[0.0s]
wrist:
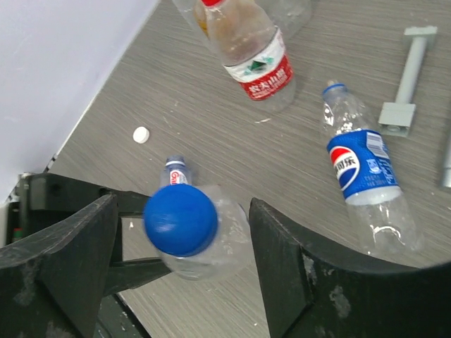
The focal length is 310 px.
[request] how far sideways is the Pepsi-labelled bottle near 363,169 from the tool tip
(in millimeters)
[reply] right by 196
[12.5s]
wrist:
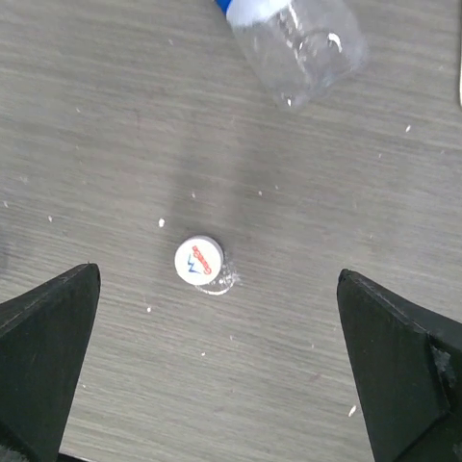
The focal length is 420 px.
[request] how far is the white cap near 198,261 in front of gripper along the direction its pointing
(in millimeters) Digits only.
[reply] 78
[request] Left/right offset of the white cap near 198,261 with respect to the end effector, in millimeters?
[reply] left by 14
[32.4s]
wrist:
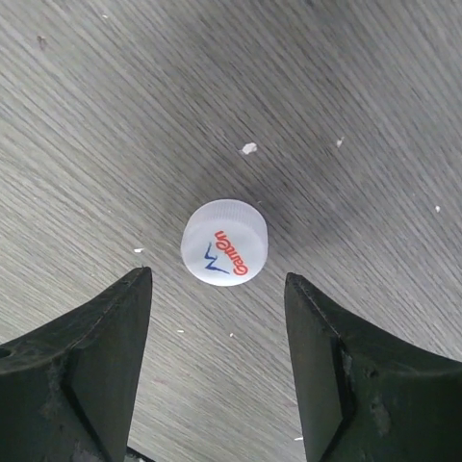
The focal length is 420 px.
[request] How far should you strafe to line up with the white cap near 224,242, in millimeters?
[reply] right by 3
